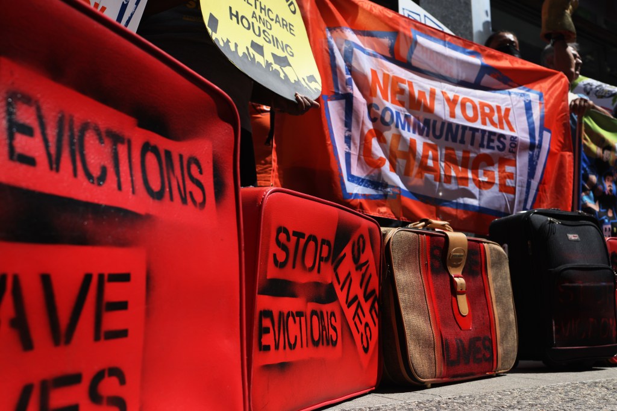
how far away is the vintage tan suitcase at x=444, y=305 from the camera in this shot Looks like 252.6 cm.
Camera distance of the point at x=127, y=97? Maybe 161.1 cm.
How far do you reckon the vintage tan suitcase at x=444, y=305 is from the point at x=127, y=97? 123.8 cm
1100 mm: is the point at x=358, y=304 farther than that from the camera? Yes.
